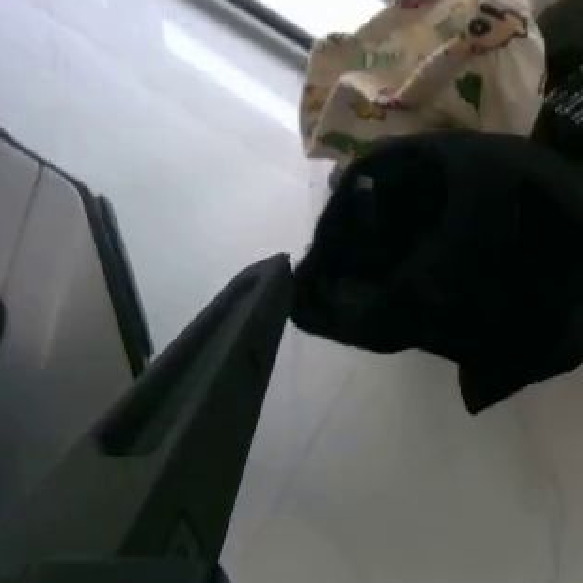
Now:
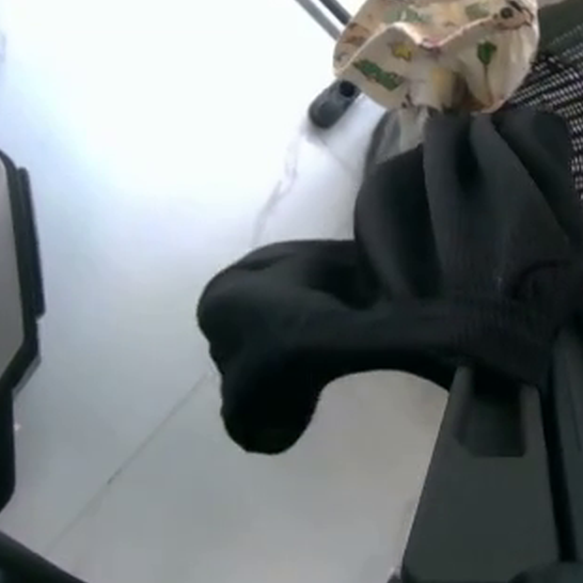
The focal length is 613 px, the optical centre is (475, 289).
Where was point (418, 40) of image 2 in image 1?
[372, 96]
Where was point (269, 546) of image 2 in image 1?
out of view
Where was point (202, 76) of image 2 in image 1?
[202, 174]
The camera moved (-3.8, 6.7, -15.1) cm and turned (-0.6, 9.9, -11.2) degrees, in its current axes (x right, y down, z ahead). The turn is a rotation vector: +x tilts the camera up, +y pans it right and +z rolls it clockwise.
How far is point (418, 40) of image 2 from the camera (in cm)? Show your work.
Match in image 1: (372, 96)
Lens distortion: small
Without the rotation = (372, 96) rotated by (0.6, -9.9, 11.2) degrees = (302, 53)
Parallax in x = 302 - 418 = -116 px
Pixels from centre = 302 - 475 = -173 px
Depth = (focal length * move right - pixels from centre * move ahead) / parallax = (613 * (-3.8) - (-173) * (-15.1)) / (-116) = (-2329.4 - 2612.3) / (-116) = -4941.7 / (-116) = 42.6 cm
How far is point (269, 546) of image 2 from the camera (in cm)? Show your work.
Match in image 1: out of view, so can't triangulate
Estimated depth: about 83.1 cm
